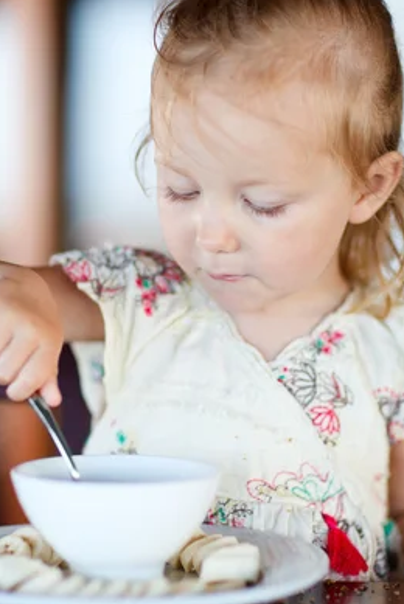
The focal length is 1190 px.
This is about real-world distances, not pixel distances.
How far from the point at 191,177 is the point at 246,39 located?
141 mm

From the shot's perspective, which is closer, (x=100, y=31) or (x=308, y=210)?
(x=308, y=210)

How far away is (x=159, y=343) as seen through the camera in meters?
1.34

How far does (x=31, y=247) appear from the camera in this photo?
8.89 ft

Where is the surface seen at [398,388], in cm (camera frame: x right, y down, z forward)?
(22, 10, 133)

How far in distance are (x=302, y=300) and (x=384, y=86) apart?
0.26 m

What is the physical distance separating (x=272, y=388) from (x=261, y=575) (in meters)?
0.45

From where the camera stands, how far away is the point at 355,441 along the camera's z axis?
4.22 ft

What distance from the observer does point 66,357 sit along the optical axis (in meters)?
1.37

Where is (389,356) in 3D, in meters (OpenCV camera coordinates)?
(0.21, 0.06, 1.35)

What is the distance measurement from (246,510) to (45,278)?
333 millimetres

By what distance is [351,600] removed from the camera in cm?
83

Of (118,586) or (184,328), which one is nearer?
(118,586)

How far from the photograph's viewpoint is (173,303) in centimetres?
136

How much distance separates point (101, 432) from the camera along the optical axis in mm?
1301

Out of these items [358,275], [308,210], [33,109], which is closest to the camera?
[308,210]

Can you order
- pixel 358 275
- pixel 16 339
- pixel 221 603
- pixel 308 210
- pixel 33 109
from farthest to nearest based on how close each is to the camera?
pixel 33 109
pixel 358 275
pixel 308 210
pixel 16 339
pixel 221 603

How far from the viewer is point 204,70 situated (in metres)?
1.13

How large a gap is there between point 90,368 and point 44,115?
1.44 meters

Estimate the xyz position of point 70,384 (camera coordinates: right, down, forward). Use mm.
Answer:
(-150, 94, 1360)

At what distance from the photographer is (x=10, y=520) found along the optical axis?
2.67m

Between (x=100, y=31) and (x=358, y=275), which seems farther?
(x=100, y=31)
